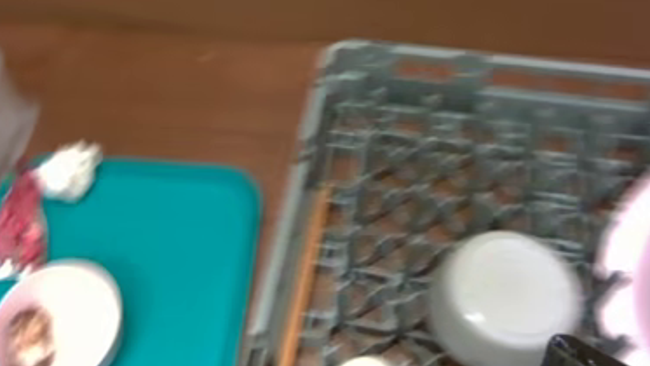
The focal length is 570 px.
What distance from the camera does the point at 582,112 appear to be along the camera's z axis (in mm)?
601

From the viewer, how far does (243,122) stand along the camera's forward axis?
673mm

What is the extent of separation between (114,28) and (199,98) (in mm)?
201

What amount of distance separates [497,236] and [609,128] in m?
0.21

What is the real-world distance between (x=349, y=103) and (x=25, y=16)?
518 mm

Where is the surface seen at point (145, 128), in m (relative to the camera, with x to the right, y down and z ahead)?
(-0.220, -0.067, 0.671)

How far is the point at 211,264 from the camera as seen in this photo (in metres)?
0.57

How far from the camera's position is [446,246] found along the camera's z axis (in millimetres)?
555

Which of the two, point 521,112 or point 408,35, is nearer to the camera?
point 521,112

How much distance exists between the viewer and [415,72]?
2.011 ft

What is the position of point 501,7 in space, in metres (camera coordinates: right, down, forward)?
(0.204, -0.205, 0.675)

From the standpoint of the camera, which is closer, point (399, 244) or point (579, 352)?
point (579, 352)

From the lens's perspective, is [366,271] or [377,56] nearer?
[366,271]

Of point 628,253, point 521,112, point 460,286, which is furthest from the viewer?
point 521,112

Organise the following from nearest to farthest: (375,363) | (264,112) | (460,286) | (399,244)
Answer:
(375,363)
(460,286)
(399,244)
(264,112)

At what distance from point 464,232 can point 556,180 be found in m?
0.11

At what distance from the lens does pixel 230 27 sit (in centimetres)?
75.0

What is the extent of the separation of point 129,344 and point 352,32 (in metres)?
0.46

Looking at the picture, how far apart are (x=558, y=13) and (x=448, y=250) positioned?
1.057 ft

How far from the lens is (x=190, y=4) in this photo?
0.72m

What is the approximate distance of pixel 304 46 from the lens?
743 millimetres

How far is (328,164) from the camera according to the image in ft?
2.01

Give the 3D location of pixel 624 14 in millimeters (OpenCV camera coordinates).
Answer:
(336, -191, 664)
